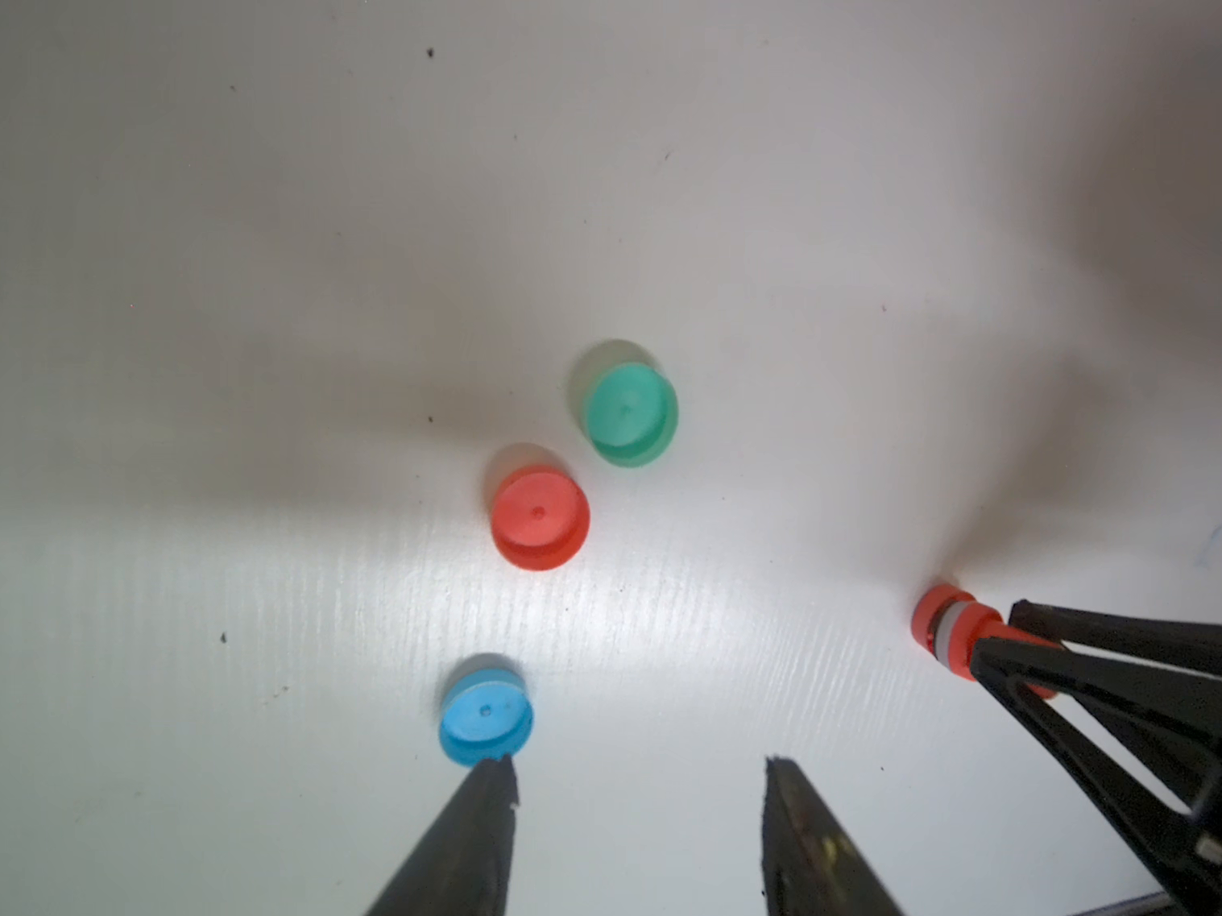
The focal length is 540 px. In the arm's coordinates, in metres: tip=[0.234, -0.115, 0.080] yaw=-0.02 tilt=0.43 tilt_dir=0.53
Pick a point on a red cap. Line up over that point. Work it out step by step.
Red cap: at (537, 517)
Where the gripper would land: (548, 606)
Gap right in the picture ≈ -0.003 m
Gap up in the picture ≈ 0.027 m
Picture right, in the arm's axes = (cos(yaw), sin(yaw)) = (cos(-0.02), sin(-0.02)) = (1.000, -0.020)
Picture up, in the arm's axes = (-sin(yaw), cos(yaw)) = (0.020, 1.000)
Move = gap right × picture right + gap up × picture up = -0.003 × (1.000, -0.020) + 0.027 × (0.020, 1.000) = (-0.002, 0.027) m
New position = tip + move = (0.234, -0.115) + (-0.002, 0.027) = (0.232, -0.088) m
Distance to move = √((-0.002)² + 0.027²) = 0.027 m
Lined up before the move (within 0.02 m)? 0.027 ≥ 0.02, so no
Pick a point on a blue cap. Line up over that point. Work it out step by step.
Blue cap: at (485, 719)
Where the gripper would land: (548, 606)
Gap right in the picture ≈ -0.019 m
Gap up in the picture ≈ -0.029 m
Picture right, in the arm's axes = (cos(yaw), sin(yaw)) = (cos(-0.02), sin(-0.02)) = (1.000, -0.020)
Picture up, in the arm's axes = (-sin(yaw), cos(yaw)) = (0.020, 1.000)
Move = gap right × picture right + gap up × picture up = -0.019 × (1.000, -0.020) + (-0.029) × (0.020, 1.000) = (-0.020, -0.029) m
New position = tip + move = (0.234, -0.115) + (-0.020, -0.029) = (0.214, -0.144) m
Distance to move = √((-0.020)² + (-0.029)²) = 0.035 m
Lined up before the move (within 0.02 m)? 0.035 ≥ 0.02, so no
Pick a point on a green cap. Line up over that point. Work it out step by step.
Green cap: at (630, 412)
Where the gripper would land: (548, 606)
Gap right in the picture ≈ 0.025 m
Gap up in the picture ≈ 0.053 m
Picture right, in the arm's axes = (cos(yaw), sin(yaw)) = (cos(-0.02), sin(-0.02)) = (1.000, -0.020)
Picture up, in the arm's axes = (-sin(yaw), cos(yaw)) = (0.020, 1.000)
Move = gap right × picture right + gap up × picture up = 0.025 × (1.000, -0.020) + 0.053 × (0.020, 1.000) = (0.026, 0.052) m
New position = tip + move = (0.234, -0.115) + (0.026, 0.052) = (0.260, -0.063) m
Distance to move = √(0.026² + 0.052²) = 0.058 m
Lined up before the move (within 0.02 m)? 0.058 ≥ 0.02, so no
